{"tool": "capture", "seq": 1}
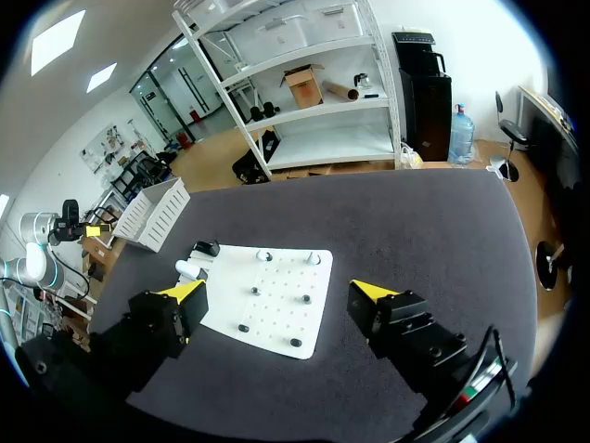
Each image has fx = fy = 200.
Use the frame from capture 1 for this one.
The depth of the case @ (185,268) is 1.0 ft.
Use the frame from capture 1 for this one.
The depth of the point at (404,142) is 4.6 ft.
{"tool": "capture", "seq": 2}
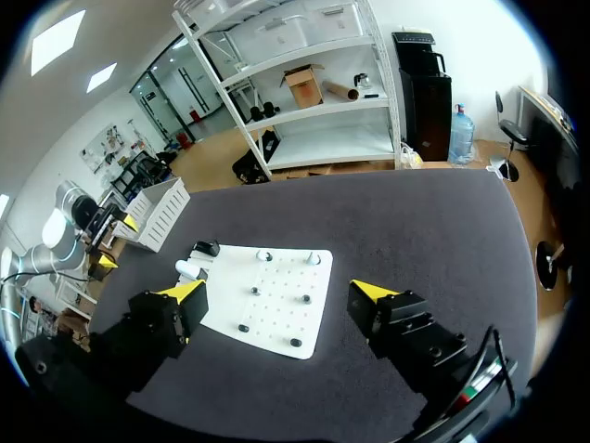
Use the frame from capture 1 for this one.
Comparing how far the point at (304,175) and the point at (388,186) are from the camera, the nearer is the point at (388,186).
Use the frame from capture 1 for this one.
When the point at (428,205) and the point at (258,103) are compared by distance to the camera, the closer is the point at (428,205).
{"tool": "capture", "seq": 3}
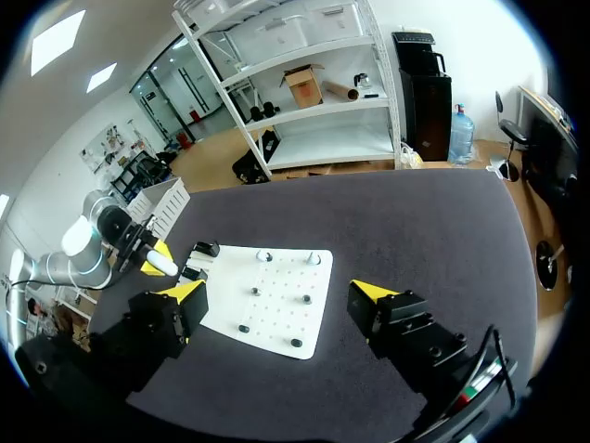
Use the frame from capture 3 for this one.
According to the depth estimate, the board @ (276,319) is 0.8 ft from the camera.
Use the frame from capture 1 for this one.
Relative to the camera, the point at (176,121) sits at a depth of 11.7 ft.
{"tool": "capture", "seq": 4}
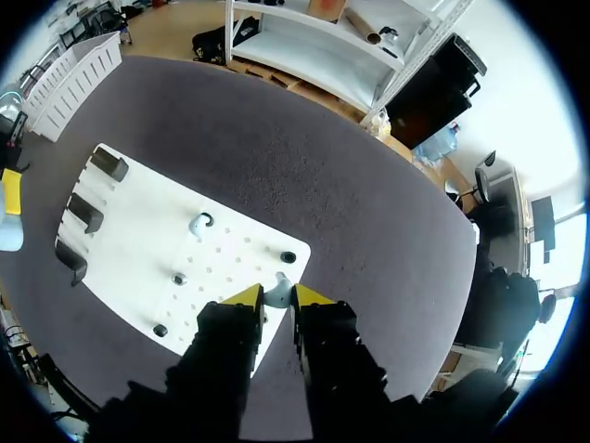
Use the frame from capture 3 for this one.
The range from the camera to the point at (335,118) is 5.3 ft.
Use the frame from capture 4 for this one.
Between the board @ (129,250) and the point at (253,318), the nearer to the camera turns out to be the point at (253,318).
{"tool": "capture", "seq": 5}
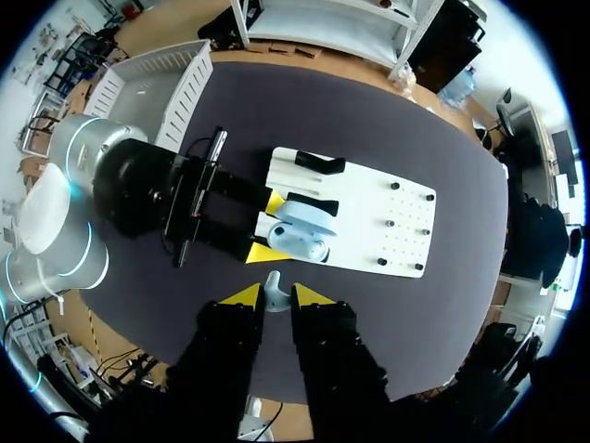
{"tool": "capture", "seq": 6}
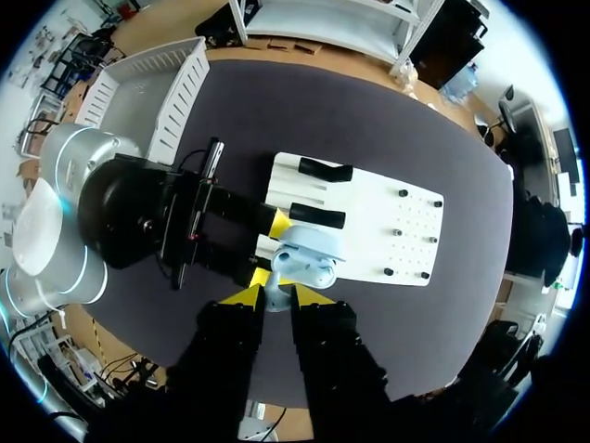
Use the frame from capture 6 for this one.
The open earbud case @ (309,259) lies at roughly 0.5 ft from the camera.
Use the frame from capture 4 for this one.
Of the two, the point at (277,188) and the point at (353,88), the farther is the point at (353,88).
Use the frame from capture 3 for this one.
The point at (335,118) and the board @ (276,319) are 5.9 ft apart.
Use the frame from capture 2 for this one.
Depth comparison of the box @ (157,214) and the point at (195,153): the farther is the point at (195,153).
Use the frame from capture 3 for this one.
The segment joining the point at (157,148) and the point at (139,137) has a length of 1.9 ft.
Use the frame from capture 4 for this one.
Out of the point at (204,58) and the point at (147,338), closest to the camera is the point at (147,338).
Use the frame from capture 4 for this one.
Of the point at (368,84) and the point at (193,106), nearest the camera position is the point at (193,106).
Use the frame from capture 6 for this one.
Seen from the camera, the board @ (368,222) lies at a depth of 0.9 ft.
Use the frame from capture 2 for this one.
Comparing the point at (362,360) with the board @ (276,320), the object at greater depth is the board @ (276,320).
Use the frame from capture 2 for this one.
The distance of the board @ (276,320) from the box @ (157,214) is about 1.4 ft.
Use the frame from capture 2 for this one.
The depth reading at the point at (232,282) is 1.0 ft.
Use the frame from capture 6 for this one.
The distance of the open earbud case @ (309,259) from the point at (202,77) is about 1.2 ft.
